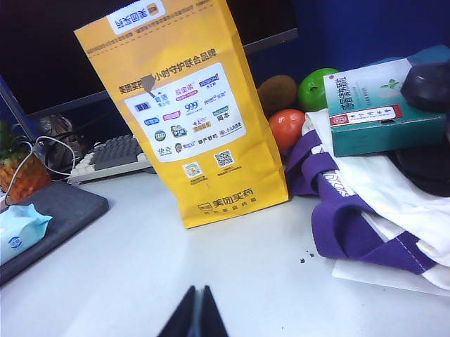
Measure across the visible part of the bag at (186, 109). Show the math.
Physical size ≈ 15.1 cm
Endpoints: (132, 131), (253, 84)
Apparent size = √((253 - 132)² + (131 - 84)²) = 130 px
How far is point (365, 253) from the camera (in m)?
0.274
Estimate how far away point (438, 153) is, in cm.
31.9
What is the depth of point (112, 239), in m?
0.494
